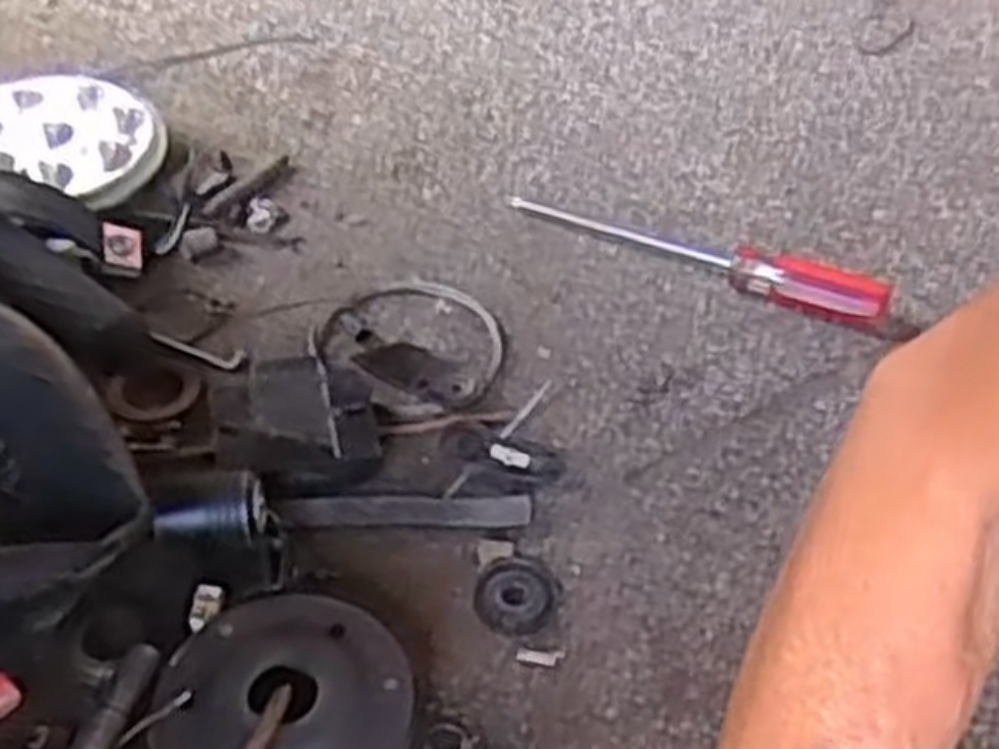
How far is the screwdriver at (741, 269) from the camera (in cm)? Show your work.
Edge pixels: (510, 197), (888, 310)
Actual size across the line of sight: about 23.6 cm
Apparent size = sqrt((888 - 510)^2 + (310 - 197)^2) = 395 px
Focal length: about 1240 px
Depth = focal length * actual size / apparent size = 1240 * 23.6 / 395 = 74.1 cm
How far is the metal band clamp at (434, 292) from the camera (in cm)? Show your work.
Edge pixels: (350, 295), (486, 396)
Actual size across the line of sight: about 9.2 cm
Apparent size = sqrt((486 - 350)^2 + (396 - 295)^2) = 169 px
Depth = focal length * actual size / apparent size = 1240 * 9.2 / 169 = 67.5 cm
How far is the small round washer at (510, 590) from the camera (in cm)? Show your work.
Edge pixels: (473, 596), (556, 595)
Actual size across the line of sight: about 3.9 cm
Apparent size = sqrt((556 - 473)^2 + (596 - 595)^2) = 83 px
Depth = focal length * actual size / apparent size = 1240 * 3.9 / 83 = 58.3 cm
